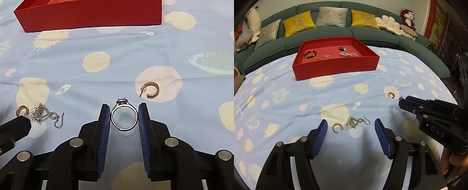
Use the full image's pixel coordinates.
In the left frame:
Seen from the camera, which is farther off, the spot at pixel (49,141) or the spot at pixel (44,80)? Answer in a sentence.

Of the pair the spot at pixel (49,141) and the spot at pixel (44,80), the one farther out is the spot at pixel (44,80).

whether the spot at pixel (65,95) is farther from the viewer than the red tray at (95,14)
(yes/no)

No.

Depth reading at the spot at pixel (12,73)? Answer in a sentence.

Along the camera's viewing axis, the spot at pixel (12,73) is 22.6 cm out.

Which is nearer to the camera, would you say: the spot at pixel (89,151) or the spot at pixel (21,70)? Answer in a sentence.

Looking at the spot at pixel (89,151) and the spot at pixel (21,70), the camera sits closer to the spot at pixel (89,151).

